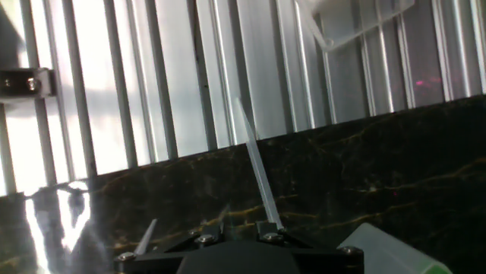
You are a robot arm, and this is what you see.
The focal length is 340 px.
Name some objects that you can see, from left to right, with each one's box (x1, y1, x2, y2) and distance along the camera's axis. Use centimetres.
- metal bracket: [0, 68, 54, 104]; 31.4 cm
- translucent plastic container: [340, 224, 452, 274]; 27.3 cm

